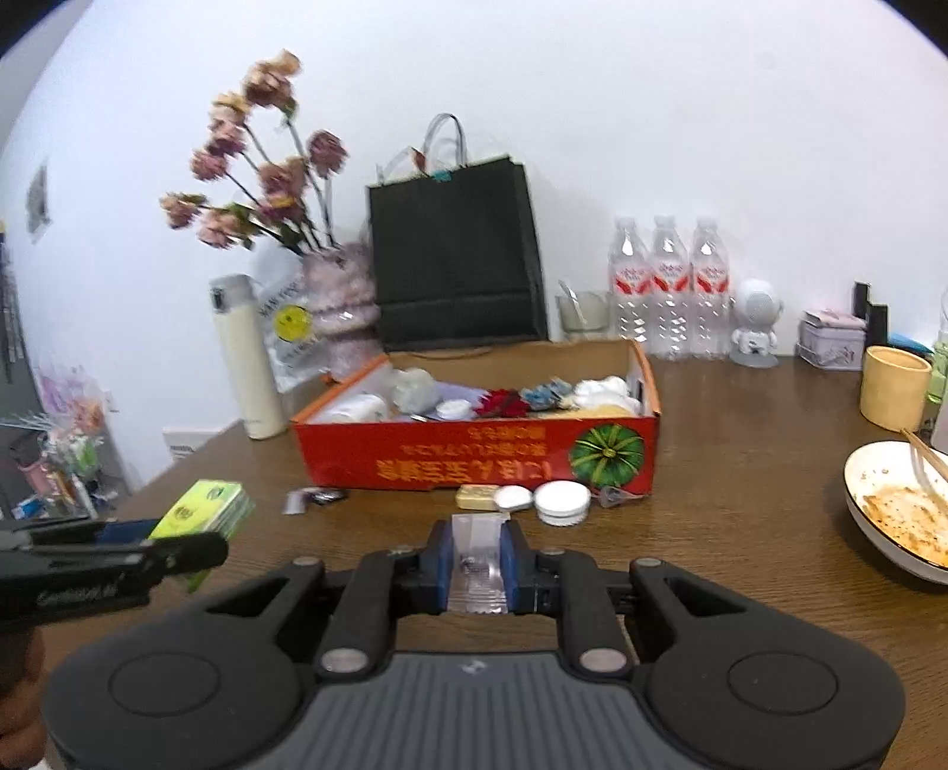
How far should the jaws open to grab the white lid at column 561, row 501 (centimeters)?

4.2 cm

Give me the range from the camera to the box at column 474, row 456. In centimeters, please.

35.9 cm

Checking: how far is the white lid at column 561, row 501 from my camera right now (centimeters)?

32.2 cm

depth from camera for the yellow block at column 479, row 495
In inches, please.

13.9 in

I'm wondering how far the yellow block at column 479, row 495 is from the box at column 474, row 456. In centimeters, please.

3.2 cm

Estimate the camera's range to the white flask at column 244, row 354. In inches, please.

20.7 in

